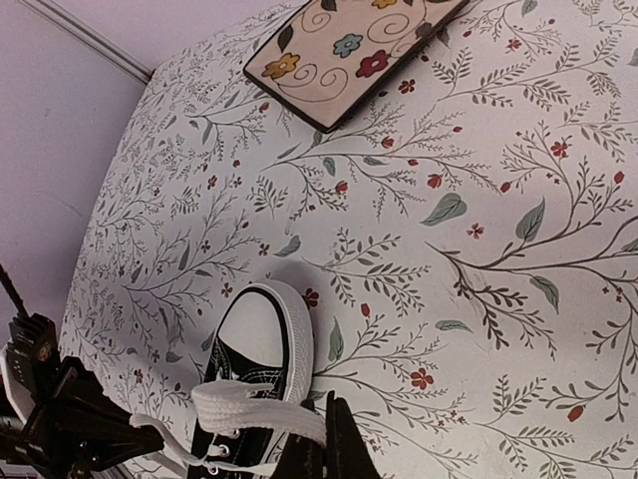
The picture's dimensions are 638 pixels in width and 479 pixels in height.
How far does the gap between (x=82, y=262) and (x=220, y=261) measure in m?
0.419

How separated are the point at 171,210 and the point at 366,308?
0.293 meters

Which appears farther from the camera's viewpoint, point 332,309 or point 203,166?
point 203,166

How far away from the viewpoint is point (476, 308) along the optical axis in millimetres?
194

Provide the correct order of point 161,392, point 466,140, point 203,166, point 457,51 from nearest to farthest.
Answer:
1. point 466,140
2. point 457,51
3. point 161,392
4. point 203,166

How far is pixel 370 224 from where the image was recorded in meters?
0.253

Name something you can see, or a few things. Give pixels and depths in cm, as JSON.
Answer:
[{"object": "matte cloth", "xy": [518, 230], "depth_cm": 19.4}]

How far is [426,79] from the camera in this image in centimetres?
26.7

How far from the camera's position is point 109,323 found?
417 mm

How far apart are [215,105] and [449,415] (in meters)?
0.448

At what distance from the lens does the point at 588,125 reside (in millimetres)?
182

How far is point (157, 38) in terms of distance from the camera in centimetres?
57.6

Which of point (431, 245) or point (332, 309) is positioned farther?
point (332, 309)

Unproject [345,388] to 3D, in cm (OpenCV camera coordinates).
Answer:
(1.7, 10.5, 22.1)

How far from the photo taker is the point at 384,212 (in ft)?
0.820

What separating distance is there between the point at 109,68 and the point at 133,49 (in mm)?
75

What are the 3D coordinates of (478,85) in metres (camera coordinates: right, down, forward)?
(0.129, -0.124, 0.238)

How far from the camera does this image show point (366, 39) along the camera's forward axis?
0.308 meters
